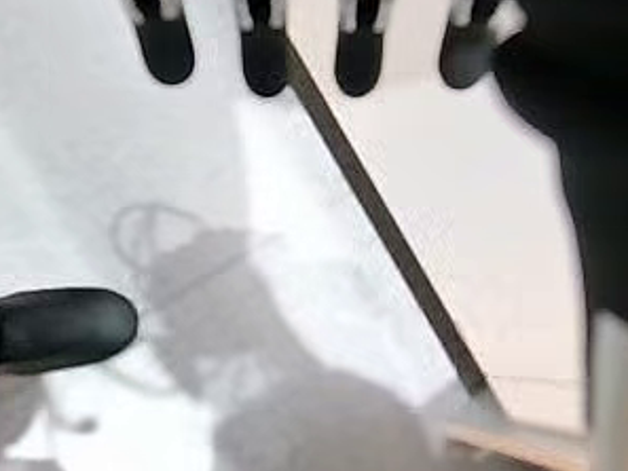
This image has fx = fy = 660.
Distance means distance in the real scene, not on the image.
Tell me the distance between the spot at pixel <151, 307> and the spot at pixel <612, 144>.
59.5 cm
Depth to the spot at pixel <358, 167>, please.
70.8 cm
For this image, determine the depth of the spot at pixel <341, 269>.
68.6 cm
